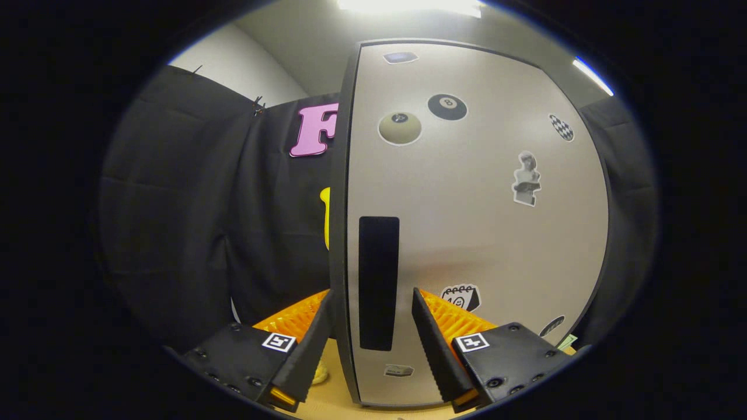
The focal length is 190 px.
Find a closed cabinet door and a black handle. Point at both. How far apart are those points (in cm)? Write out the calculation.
Closed cabinet door: at (478, 233), depth ≈ 14.2 cm
Black handle: at (379, 283), depth ≈ 14.8 cm
Difference in the image plane ≈ 9.9 cm
Depth difference = 14.8 − 14.2 = 0.6 cm
Total distance = √(difference in the image plane² + depth difference²) = √(9.9² + 0.6²) = 9.9 cm
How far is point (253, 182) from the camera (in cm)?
72.1
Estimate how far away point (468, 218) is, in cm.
14.4
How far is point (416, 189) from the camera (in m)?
0.153
